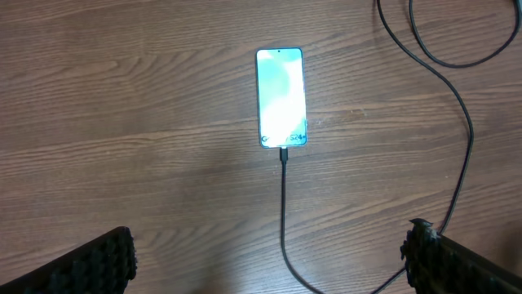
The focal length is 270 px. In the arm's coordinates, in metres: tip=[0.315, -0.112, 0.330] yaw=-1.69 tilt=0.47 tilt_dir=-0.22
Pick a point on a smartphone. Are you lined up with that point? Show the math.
Smartphone: at (280, 68)
Going straight down, the gripper lands at: (250, 170)
Offset right in the image ≈ 0.046 m
Offset up in the image ≈ 0.164 m
Image right, in the arm's axes = (cos(yaw), sin(yaw)) = (cos(-1.69), sin(-1.69)) = (-0.119, -0.993)
Image up, in the arm's axes = (-sin(yaw), cos(yaw)) = (0.993, -0.119)
Move = offset right * image right + offset up * image up = 0.046 * (-0.119, -0.993) + 0.164 * (0.993, -0.119) = (0.157, -0.065) m
New position = tip + move = (0.315, -0.112) + (0.157, -0.065) = (0.472, -0.177) m
Distance to move = sqrt(0.157^2 + (-0.065)^2) = 0.170 m
Lined up (within 0.02 m)? 0.170 >= 0.02, so no
